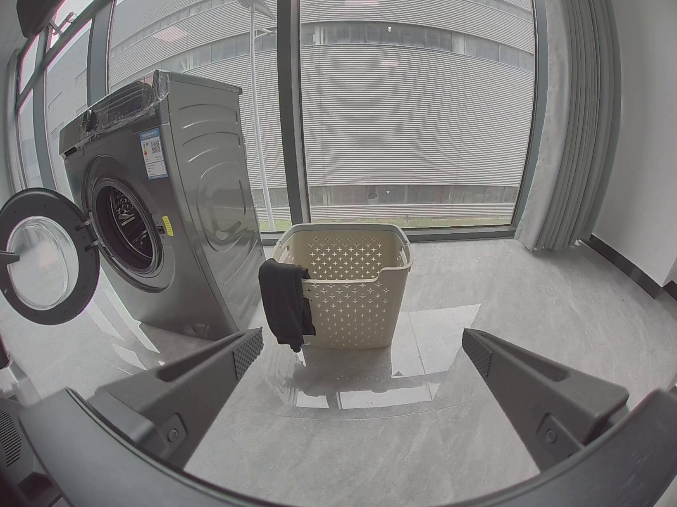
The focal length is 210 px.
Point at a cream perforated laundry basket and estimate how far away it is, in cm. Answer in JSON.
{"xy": [357, 264], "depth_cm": 77.4}
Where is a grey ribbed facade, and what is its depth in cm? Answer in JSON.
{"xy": [404, 118], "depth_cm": 106.7}
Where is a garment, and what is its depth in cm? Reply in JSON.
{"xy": [288, 314], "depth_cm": 48.8}
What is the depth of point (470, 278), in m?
0.95
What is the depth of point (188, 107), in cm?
39.9
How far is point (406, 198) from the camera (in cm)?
126.5
